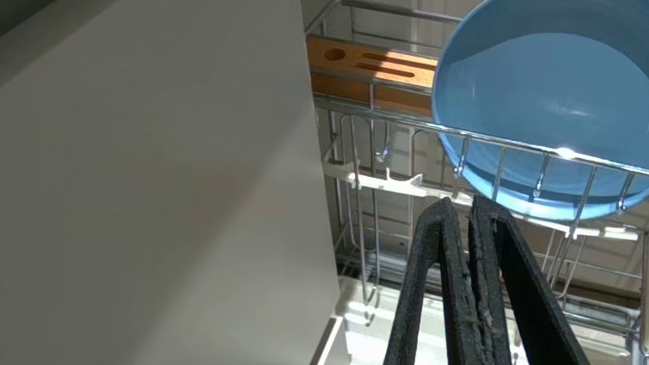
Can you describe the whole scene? A black gripper points toward a metal wire rack that holds a round blue bowl and a brown slotted block. A plain grey surface fills the left side, and bright light falls across parts of the rack.
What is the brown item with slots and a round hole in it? It looks like a wooden block with slots and a round hole, possibly a knife block.
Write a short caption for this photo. Gripper reaching toward a wire dish rack
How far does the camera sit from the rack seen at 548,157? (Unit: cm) Looks like 43.8 centimeters.
